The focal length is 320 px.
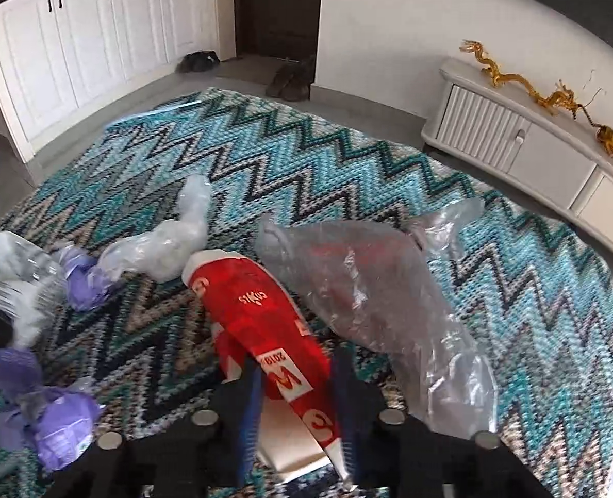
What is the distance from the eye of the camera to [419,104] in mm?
1238

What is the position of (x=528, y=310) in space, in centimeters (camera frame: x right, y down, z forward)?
(16.9, 4.2, 19.4)

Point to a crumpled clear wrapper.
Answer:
(168, 248)

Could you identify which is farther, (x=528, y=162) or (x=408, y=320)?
(x=528, y=162)

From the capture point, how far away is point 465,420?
12.6cm

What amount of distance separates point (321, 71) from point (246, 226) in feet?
4.79

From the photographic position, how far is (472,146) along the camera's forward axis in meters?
0.98

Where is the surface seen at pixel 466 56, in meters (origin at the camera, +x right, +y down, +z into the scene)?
(0.629, -0.769, 0.964)

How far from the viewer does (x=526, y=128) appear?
82.3cm

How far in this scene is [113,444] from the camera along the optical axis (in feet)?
0.19

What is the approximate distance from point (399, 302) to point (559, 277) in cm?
18.8

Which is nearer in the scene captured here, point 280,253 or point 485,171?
point 280,253

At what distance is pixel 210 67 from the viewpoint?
194.5cm

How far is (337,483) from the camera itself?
122 millimetres

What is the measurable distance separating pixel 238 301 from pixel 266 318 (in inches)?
0.56

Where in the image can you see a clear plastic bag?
(369,289)

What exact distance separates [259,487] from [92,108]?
211.7 centimetres

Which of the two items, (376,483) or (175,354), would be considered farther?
(175,354)

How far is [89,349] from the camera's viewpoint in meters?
0.16
